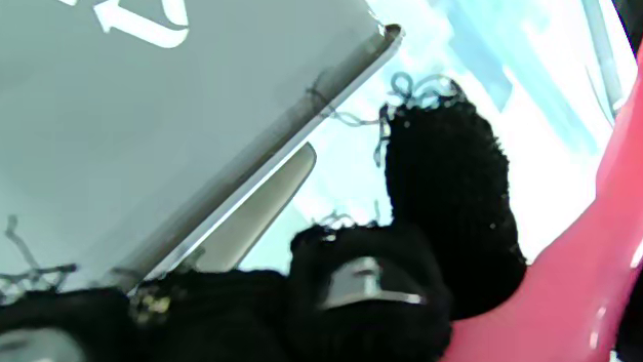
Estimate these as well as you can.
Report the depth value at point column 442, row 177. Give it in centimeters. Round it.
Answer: 8 cm.
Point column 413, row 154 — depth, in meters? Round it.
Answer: 0.08 m.
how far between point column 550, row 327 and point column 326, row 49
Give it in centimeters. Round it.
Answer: 22 cm.
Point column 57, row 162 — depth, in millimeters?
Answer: 218 mm.
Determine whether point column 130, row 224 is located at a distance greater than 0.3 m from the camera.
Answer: Nope.
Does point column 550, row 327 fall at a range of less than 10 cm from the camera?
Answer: Yep.
